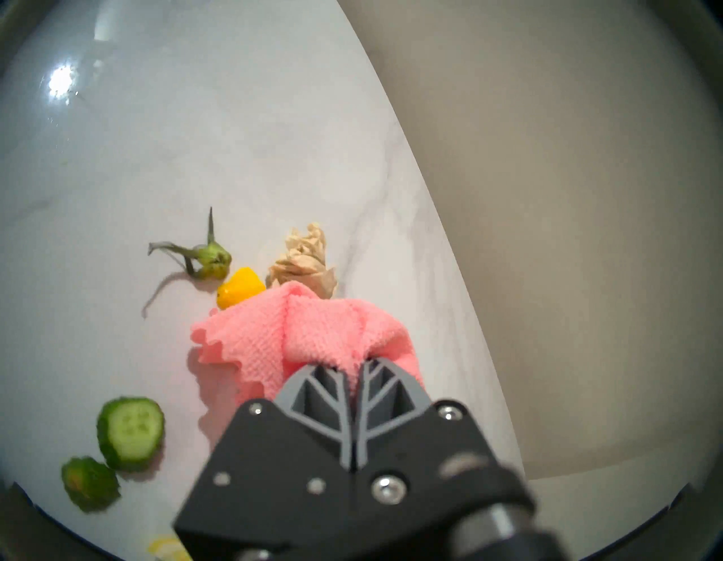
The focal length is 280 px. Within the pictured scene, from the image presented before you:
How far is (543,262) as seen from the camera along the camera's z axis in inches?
29.67

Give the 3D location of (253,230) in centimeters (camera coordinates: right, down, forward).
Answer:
(-6.8, -3.0, 17.6)

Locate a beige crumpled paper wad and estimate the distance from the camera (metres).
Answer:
(303, 260), 0.161 metres

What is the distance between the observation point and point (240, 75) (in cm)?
21.1

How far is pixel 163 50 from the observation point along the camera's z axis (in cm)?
14.7

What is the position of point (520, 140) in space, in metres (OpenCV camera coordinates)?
(0.450, -0.376, 0.697)

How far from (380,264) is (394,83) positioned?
76.0 cm

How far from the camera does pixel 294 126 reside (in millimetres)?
260

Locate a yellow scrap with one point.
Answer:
(240,292)

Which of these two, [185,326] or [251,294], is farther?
[251,294]

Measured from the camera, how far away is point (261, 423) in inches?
2.60

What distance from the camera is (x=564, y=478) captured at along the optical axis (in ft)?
2.831

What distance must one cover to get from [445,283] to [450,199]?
1.257 feet

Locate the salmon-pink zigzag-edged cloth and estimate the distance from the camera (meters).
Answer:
(274,337), 0.110 meters

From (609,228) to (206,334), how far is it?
37.03 inches

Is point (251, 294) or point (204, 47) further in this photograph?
point (204, 47)

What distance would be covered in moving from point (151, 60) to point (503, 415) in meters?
0.902

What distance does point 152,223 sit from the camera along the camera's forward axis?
12.2 centimetres

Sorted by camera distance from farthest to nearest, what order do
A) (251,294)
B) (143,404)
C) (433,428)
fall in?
(251,294), (143,404), (433,428)

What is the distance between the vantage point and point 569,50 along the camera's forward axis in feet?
1.838
